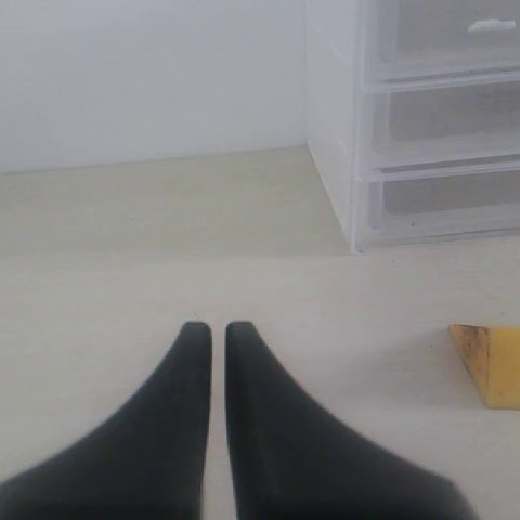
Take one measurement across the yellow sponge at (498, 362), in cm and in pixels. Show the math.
Actual span ≈ 5.0 cm
Edge pixels: (496, 407), (500, 327)
Span in the image = √((500 − 496)² + (407 − 327)²) = 80 px
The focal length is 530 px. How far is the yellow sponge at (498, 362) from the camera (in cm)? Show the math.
Depth = focal length × actual span ÷ span in the image = 530 × 5.0 ÷ 80 = 33.1 cm
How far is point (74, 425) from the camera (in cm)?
34.3
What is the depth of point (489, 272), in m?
0.433
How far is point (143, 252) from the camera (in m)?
0.511
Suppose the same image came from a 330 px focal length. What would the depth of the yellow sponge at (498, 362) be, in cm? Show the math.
Depth = focal length × actual span ÷ span in the image = 330 × 5.0 ÷ 80 = 20.6 cm
